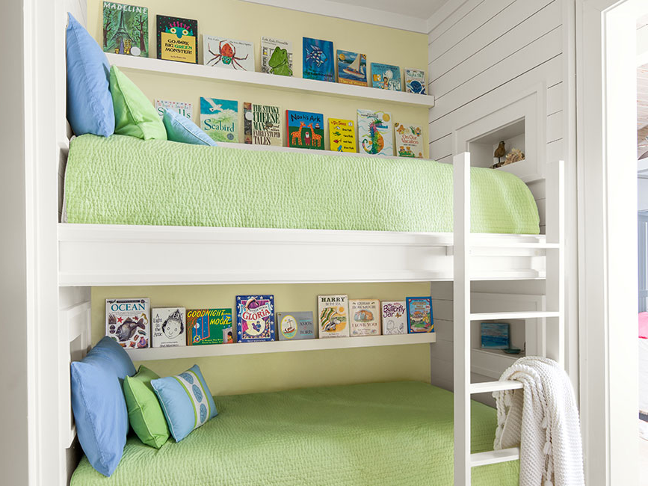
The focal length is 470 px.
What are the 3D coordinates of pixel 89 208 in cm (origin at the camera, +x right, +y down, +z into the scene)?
(-68, -10, 136)

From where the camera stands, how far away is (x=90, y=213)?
1362 mm

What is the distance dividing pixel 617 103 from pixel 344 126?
1446 mm

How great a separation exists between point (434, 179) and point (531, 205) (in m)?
0.49

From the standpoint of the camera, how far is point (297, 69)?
110 inches

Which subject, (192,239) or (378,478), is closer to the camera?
(192,239)

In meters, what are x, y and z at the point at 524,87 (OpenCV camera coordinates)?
(0.95, -0.74, 2.26)

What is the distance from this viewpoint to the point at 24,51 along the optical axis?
1.15 metres

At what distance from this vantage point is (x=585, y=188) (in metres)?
1.93

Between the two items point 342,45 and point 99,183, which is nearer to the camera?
point 99,183

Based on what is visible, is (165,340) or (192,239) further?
(165,340)

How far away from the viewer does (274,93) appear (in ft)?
9.01

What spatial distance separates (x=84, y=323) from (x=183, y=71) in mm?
1358

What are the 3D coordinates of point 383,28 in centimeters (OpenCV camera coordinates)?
(38, -136, 300)

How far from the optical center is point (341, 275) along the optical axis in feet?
5.26

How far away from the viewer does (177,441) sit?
1.73m

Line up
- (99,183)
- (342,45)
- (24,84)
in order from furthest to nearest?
(342,45), (99,183), (24,84)

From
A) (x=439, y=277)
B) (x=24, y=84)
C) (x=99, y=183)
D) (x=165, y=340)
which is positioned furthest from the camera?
(x=165, y=340)

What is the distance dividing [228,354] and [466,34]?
2215 millimetres

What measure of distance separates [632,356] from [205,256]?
1.70 metres

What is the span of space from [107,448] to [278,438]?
594 mm

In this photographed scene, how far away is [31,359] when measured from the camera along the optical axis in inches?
47.0

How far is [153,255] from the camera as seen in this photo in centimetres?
142
